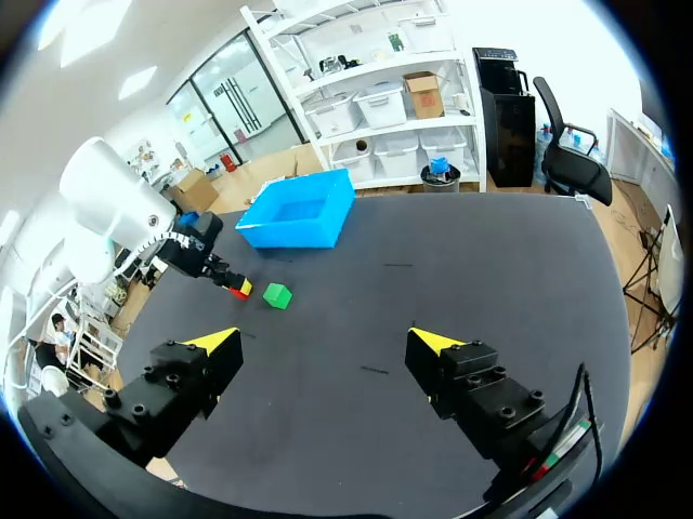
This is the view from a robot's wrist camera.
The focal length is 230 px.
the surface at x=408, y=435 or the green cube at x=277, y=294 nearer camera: The surface at x=408, y=435.
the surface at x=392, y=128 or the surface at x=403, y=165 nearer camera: The surface at x=392, y=128.
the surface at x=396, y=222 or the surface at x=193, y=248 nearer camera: The surface at x=193, y=248.
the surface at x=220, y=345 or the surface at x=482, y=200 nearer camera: The surface at x=220, y=345.
